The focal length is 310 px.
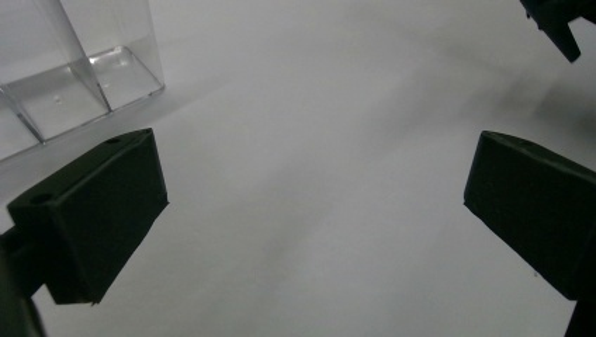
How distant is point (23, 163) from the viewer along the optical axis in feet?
0.580

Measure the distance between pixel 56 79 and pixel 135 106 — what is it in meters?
0.056

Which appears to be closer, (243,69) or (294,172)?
(294,172)

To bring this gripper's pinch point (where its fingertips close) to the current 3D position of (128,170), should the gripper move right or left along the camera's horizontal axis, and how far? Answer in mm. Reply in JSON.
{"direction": "left", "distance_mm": 45}

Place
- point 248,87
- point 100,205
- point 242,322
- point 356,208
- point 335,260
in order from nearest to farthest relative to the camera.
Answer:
point 100,205, point 242,322, point 335,260, point 356,208, point 248,87

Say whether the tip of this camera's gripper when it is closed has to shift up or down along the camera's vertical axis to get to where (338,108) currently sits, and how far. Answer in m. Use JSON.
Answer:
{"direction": "up", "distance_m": 0.045}

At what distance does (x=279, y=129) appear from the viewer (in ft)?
0.745

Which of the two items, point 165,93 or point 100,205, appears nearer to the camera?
point 100,205

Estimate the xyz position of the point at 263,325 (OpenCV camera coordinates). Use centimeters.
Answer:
(-1.8, 8.1, 15.8)

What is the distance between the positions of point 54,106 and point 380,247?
23.1 centimetres

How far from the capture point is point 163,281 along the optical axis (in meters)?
0.159

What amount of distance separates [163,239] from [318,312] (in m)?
0.095

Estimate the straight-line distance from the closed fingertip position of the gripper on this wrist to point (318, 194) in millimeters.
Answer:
100

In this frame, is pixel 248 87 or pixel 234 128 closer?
pixel 234 128

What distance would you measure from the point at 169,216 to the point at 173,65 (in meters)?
0.129

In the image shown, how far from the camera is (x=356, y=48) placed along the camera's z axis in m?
0.297

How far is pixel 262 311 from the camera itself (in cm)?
16.1

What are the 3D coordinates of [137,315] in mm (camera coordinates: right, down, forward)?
(-79, 72, 149)

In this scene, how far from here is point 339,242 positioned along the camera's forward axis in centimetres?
19.1

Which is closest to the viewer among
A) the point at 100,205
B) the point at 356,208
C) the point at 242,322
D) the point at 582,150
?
the point at 100,205

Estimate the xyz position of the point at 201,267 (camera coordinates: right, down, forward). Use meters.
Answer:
(-0.053, 0.054, 0.167)

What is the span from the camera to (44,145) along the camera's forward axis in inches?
7.30

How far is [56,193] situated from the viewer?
2.21 inches

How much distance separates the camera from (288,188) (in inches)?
8.00

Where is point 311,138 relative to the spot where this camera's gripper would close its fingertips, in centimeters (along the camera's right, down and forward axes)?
(0.5, -1.8, 12.1)

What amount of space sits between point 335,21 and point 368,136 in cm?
14.8

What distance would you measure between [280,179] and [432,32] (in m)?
0.262
